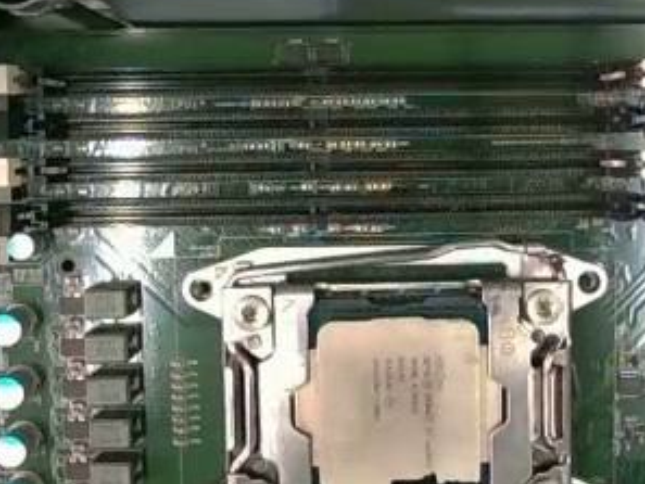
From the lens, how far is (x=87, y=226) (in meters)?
0.214

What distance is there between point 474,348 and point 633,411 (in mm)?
46

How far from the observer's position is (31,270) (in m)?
0.216

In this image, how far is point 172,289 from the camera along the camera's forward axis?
0.215 meters

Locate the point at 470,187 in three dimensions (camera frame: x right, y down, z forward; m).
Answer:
(0.036, -0.013, 0.208)

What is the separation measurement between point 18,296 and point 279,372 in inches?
2.63

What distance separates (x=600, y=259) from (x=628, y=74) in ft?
0.152

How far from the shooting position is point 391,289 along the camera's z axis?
20.8cm

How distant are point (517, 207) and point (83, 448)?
12.2cm

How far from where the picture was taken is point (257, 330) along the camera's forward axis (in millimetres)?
209

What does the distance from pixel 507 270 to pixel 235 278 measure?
0.066 meters

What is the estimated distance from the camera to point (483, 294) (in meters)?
0.206

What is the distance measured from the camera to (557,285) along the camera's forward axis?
8.14 inches

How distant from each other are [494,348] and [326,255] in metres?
0.046

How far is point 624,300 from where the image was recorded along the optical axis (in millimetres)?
211

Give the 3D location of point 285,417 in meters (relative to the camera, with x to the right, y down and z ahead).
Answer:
(-0.008, 0.042, 0.210)

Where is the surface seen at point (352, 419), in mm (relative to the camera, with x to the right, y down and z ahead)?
(8, 42, 209)

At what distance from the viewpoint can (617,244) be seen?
0.210 meters
